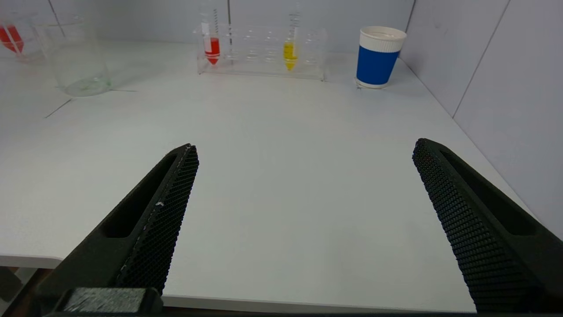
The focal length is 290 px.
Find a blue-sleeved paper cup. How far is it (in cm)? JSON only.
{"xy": [382, 38], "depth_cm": 45.6}
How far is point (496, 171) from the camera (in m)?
0.341
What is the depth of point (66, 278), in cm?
6.2
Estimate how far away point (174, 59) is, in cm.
58.4
